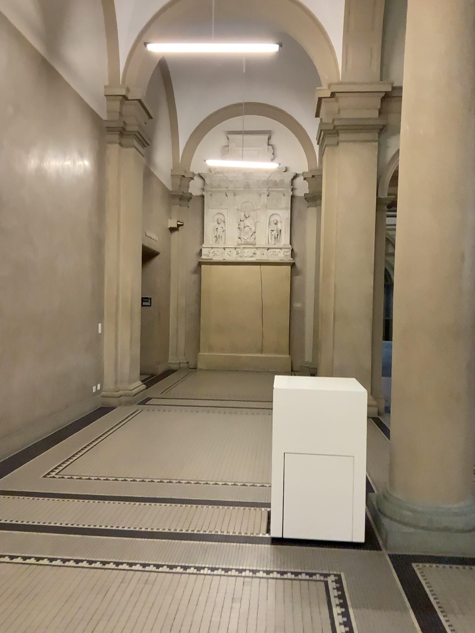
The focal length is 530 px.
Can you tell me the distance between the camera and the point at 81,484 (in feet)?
14.2

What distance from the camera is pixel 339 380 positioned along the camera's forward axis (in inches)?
140

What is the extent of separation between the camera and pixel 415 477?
347 cm

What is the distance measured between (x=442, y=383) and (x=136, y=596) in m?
2.19

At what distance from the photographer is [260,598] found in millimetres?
2730

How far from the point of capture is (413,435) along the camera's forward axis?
346cm

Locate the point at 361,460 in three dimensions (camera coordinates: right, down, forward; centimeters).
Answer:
(78, 93, 337)

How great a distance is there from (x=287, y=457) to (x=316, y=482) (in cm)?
25

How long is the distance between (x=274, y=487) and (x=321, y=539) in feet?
1.44

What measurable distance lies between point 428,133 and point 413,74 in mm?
431

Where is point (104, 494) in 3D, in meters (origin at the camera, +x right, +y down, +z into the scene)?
(-1.06, 1.41, 4.13)

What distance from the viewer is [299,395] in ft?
11.2

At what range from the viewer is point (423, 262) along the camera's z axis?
3408mm

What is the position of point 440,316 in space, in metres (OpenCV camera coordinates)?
(1.29, 0.01, 3.36)

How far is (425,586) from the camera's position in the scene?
2.87m

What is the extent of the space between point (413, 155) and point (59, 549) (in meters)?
3.34

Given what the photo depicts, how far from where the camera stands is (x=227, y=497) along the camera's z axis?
4156mm
